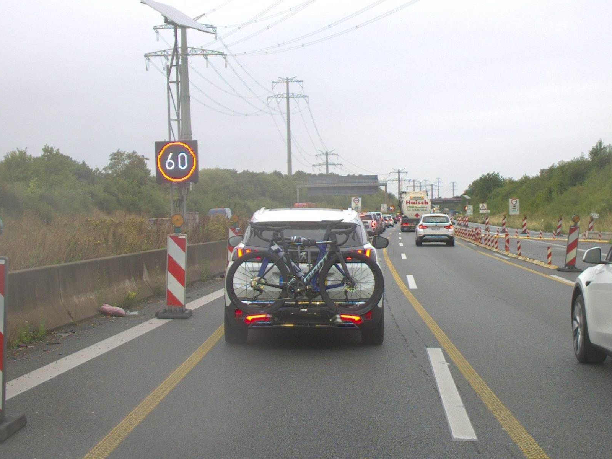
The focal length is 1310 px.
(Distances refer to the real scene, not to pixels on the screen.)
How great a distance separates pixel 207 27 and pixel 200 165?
3656 millimetres

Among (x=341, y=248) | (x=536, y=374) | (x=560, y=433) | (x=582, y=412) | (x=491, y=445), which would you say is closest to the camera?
(x=491, y=445)

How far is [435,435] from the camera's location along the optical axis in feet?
29.7

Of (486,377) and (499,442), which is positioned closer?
(499,442)

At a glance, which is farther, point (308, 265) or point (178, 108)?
point (178, 108)

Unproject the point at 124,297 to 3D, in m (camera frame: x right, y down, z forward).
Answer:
(-2.68, 0.99, 19.34)

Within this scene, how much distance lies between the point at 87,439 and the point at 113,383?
9.13 ft

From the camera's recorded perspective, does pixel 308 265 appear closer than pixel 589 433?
No

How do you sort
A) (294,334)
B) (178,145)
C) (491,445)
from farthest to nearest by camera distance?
(178,145) → (294,334) → (491,445)

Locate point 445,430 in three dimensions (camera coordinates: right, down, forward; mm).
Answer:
(980, 1405, 9204)

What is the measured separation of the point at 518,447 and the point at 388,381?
3.45m

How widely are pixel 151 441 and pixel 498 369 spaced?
5102 millimetres

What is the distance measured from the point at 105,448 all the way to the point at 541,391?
430 cm

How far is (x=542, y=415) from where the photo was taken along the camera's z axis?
9993mm

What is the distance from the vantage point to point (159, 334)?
16.1 metres

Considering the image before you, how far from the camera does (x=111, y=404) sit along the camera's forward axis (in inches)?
410

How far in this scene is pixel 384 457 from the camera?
8.25 metres

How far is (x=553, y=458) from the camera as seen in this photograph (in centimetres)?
809

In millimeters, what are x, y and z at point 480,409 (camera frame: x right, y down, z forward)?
(1357, 1385, 10186)

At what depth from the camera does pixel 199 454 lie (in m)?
8.31

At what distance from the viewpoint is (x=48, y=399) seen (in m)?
10.7

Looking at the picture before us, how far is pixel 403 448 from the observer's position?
334 inches

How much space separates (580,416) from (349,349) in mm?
3980
